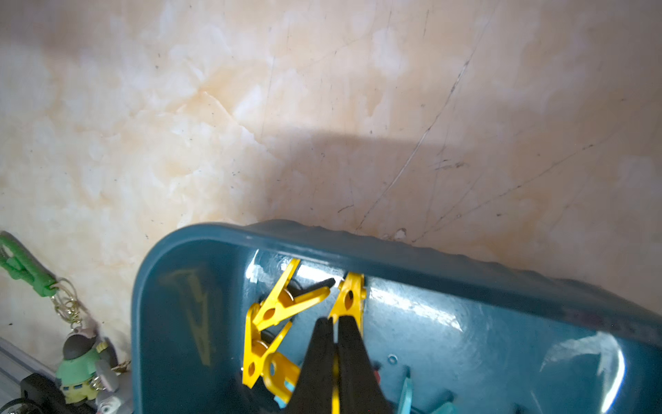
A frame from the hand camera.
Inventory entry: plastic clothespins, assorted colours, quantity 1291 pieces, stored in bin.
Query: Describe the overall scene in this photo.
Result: A robot gripper with dark fingers reaches into a glossy blue-teal plastic bin holding several clothespins, some of them bright yellow. The bin sits on a beige, marbled surface with scratches. At the left edge are a green clip and a keychain with a small figure.
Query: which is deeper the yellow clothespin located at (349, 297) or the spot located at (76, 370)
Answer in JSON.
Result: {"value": "spot located at (76, 370)"}
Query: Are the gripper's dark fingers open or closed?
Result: Nearly closed
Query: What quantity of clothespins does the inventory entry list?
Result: The entry lists 1291 pieces.
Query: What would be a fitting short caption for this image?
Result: Gripper reaching into a bin of clothespins
